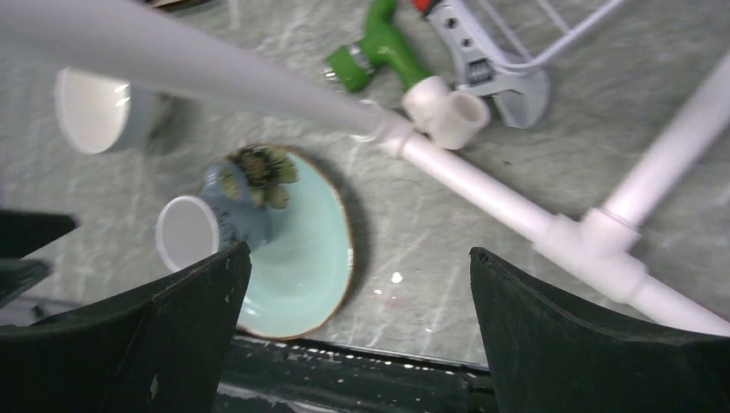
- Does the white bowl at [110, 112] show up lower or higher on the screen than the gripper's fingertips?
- The white bowl at [110, 112] is higher in the image.
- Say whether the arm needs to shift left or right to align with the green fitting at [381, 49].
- It's right for the green fitting at [381, 49].
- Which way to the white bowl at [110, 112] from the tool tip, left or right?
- Left for the white bowl at [110, 112].
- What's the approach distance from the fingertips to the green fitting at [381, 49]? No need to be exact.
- The green fitting at [381, 49]: 217mm.
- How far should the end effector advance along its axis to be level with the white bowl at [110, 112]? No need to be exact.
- The white bowl at [110, 112]: 286mm.
